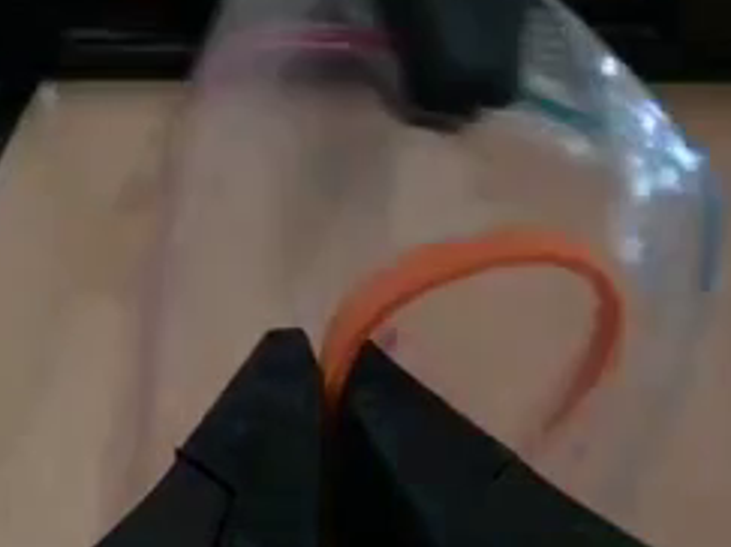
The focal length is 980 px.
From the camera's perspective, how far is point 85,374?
1.297 ft

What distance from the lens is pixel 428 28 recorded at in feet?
0.374

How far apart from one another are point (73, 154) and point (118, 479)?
204 mm

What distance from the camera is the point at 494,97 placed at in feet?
0.384

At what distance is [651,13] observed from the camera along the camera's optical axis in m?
0.524

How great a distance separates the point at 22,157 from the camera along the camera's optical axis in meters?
0.496

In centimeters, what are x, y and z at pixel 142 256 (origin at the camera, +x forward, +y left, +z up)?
(44.2, 10.3, 0.8)

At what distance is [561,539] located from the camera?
65 millimetres

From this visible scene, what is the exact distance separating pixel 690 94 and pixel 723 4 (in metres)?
0.047

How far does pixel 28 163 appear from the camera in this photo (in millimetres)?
492

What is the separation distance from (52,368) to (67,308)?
0.033m

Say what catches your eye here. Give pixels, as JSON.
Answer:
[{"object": "single orange rubber band", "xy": [506, 244]}]

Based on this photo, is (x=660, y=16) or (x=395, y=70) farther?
(x=660, y=16)

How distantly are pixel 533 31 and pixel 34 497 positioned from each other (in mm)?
294

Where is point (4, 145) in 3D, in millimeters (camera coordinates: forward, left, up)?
(503, 196, 69)

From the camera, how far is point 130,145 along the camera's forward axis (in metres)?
0.500

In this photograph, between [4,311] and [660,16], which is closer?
[4,311]
